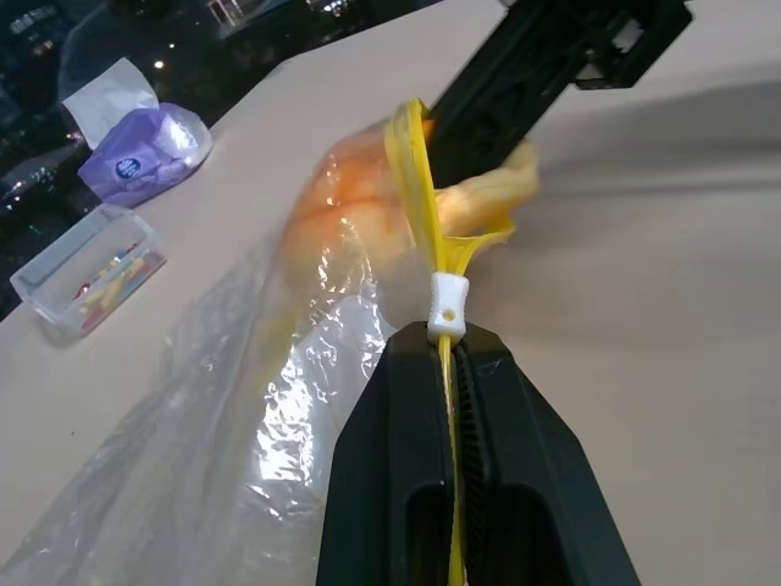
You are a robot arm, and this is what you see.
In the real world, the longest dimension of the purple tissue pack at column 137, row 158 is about 13.5 cm.
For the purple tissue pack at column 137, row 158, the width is 8.5 cm.
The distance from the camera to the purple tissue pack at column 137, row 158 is 49.1 cm.
